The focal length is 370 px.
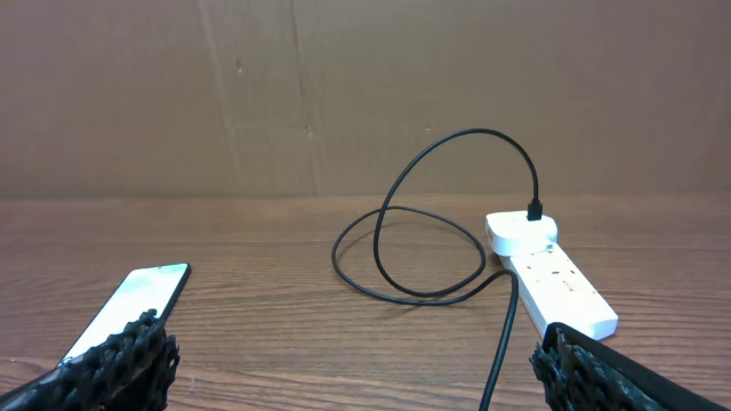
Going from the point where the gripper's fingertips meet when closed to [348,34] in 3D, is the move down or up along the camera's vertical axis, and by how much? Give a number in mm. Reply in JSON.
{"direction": "up", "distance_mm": 282}

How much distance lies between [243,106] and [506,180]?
1.467ft

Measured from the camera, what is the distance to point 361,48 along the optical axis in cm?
54.7

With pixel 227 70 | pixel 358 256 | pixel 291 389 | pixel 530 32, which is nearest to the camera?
pixel 291 389

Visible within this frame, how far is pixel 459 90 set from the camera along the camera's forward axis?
551 mm

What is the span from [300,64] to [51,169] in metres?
0.574

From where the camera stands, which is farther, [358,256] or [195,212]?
[195,212]

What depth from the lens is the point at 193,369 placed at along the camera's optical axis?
32.5cm

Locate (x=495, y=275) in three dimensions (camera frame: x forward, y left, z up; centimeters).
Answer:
(39.0, -14.0, -7.6)

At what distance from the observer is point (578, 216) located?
1.705 ft

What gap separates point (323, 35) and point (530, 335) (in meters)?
0.473

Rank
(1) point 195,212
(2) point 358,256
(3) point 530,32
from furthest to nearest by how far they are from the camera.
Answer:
(1) point 195,212 > (3) point 530,32 > (2) point 358,256

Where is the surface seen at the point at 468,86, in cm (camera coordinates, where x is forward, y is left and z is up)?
(54.6, -15.8, 17.4)

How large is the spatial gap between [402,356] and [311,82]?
16.87 inches

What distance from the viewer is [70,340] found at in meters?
0.367

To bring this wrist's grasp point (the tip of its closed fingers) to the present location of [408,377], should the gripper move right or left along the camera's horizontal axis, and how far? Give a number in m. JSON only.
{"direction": "right", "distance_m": 0.038}

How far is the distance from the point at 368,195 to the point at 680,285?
1.394 feet

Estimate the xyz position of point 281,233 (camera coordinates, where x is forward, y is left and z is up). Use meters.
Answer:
(0.540, 0.117, -0.043)

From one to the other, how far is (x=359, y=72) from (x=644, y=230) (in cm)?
44.6

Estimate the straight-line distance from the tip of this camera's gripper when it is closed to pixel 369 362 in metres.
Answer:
0.246

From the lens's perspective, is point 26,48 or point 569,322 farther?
point 26,48

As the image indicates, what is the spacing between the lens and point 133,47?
23.60 inches

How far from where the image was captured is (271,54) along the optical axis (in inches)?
22.39

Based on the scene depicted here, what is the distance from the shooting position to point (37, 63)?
2.109 ft

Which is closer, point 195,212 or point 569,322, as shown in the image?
point 569,322

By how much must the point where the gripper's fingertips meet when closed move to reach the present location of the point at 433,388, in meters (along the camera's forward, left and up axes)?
(0.195, -0.056, -0.110)

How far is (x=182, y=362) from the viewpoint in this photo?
1.091ft
